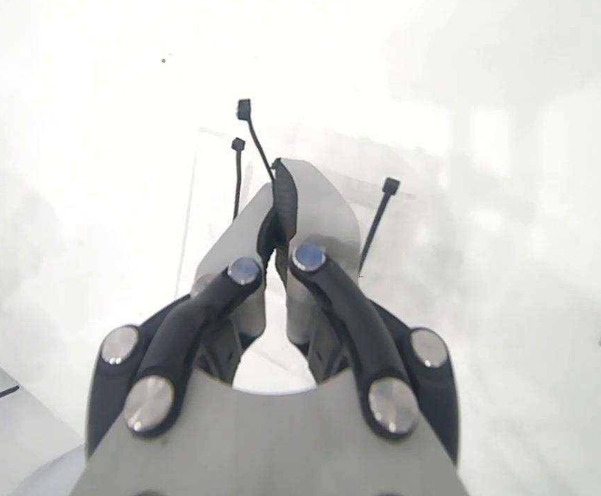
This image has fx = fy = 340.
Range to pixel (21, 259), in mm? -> The depth is 287 mm.
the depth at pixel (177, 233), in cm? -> Pixel (177, 233) sits about 20.5 cm away.
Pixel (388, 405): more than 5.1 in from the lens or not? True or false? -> false
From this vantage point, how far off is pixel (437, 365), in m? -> 0.071 m.
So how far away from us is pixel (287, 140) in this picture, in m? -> About 0.155 m.
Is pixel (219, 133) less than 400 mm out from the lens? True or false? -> true
